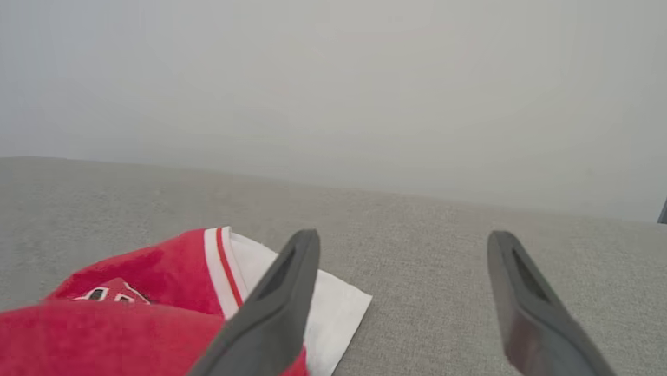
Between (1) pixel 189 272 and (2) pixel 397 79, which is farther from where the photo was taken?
(2) pixel 397 79

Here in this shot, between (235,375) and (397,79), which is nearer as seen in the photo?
(235,375)

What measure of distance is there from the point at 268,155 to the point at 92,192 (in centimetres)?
25.0

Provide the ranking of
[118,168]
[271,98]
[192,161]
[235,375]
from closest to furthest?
[235,375] → [118,168] → [271,98] → [192,161]

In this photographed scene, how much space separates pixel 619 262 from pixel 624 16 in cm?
29.1

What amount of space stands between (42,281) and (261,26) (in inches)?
14.67

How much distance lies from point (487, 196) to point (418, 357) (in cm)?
38.3

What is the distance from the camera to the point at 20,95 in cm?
77.4

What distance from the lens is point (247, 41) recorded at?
590 millimetres

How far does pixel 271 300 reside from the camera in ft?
0.295

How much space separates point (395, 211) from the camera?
0.415 m

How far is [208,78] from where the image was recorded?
64.0 cm

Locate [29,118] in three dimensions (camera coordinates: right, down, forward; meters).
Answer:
(-0.509, -0.119, 0.798)

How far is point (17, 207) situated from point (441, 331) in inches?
17.03

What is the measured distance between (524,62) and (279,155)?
37.3 cm

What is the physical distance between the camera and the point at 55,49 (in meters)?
0.698

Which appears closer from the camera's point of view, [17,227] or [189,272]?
[189,272]

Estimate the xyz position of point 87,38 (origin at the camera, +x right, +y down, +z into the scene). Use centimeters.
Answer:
(-35.2, -21.7, 66.7)

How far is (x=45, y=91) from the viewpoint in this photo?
2.468 ft

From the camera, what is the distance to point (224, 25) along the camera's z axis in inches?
23.18

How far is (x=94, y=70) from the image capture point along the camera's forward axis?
0.696m

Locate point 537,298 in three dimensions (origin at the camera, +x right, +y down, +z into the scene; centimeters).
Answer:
(4.0, 2.2, 8.2)

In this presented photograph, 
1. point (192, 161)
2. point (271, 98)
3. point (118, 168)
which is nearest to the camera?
point (118, 168)
